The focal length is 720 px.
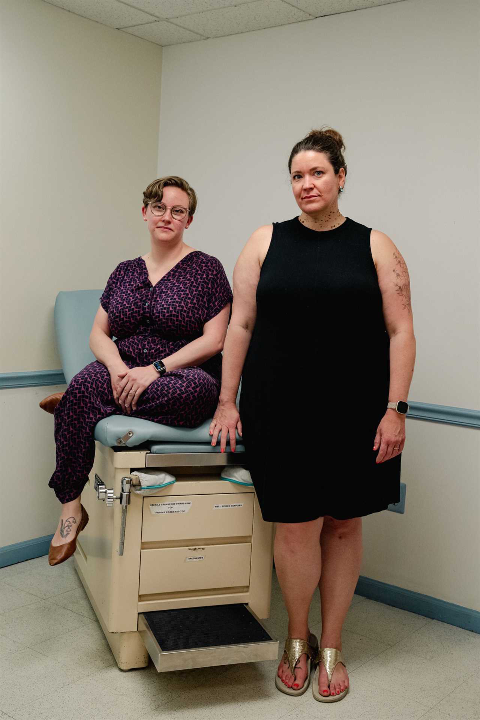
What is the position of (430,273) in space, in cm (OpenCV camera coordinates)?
(67, -30, 254)

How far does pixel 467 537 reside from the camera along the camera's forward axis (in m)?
2.52

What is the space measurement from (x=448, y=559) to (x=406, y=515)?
8.3 inches

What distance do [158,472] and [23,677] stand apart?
0.69m

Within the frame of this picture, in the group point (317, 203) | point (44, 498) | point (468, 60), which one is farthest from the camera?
point (44, 498)

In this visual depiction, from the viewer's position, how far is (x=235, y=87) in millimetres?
3090

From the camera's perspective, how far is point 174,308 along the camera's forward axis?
2.29 meters

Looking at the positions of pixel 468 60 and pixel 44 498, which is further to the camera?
pixel 44 498

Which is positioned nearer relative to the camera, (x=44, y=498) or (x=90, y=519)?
(x=90, y=519)

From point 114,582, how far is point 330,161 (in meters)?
1.32

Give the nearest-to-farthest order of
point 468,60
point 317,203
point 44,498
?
point 317,203 < point 468,60 < point 44,498

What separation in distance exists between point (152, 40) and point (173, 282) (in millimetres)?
1484

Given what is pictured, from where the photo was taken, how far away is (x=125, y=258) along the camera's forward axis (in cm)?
326

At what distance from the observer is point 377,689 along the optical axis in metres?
2.07

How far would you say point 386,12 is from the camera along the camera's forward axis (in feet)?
8.55

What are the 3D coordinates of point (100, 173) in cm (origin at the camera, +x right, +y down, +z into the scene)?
(-60, -81, 310)

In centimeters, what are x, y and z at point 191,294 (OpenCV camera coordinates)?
(-16, -21, 232)

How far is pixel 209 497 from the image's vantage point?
82.7 inches

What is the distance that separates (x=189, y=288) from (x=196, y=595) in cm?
95

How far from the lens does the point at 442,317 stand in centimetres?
253

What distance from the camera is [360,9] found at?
2.68 m

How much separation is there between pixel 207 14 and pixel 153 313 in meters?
1.35

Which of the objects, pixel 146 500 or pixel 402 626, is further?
pixel 402 626
